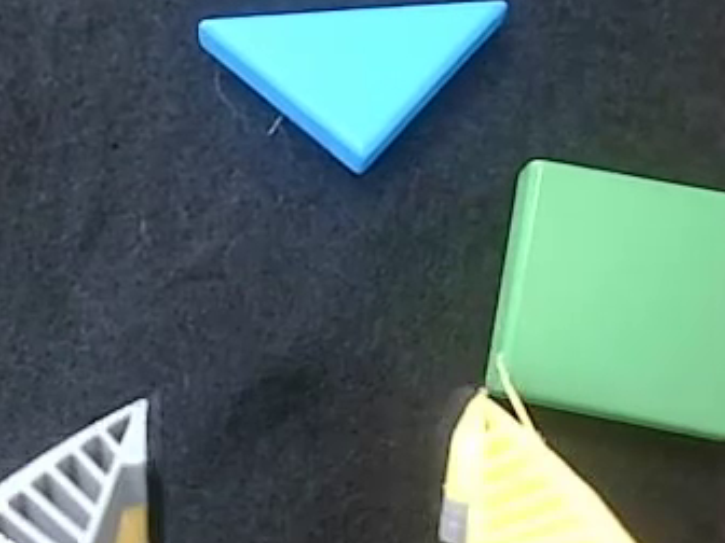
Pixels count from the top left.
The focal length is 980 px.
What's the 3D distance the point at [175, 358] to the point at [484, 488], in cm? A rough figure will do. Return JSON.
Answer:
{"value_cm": 5}
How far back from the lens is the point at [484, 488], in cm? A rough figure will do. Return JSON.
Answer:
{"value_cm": 12}
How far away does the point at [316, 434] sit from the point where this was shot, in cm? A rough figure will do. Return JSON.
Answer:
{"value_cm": 15}
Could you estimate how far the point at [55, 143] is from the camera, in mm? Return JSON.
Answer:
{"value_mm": 155}
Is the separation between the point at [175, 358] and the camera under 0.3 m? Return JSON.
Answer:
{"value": true}
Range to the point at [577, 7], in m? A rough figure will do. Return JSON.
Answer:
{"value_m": 0.17}
